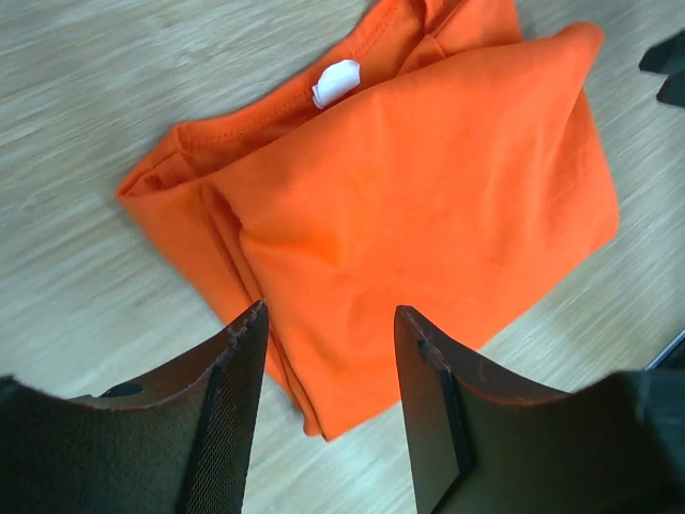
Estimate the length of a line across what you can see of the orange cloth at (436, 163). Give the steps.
True size ~ 24.5 cm
Endpoints: (215, 310), (591, 62)
Size in the image = sqrt((591 - 215)**2 + (310 - 62)**2) = 450 px
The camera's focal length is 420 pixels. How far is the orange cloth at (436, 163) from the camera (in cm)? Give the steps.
Distance = focal length * true size / size in the image = 420 * 24.5 / 450 = 22.9 cm
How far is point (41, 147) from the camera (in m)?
0.167
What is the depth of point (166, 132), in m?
0.187
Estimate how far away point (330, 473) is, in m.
0.285
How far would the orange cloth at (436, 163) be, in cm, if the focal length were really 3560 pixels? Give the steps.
Distance = focal length * true size / size in the image = 3560 * 24.5 / 450 = 193.8 cm
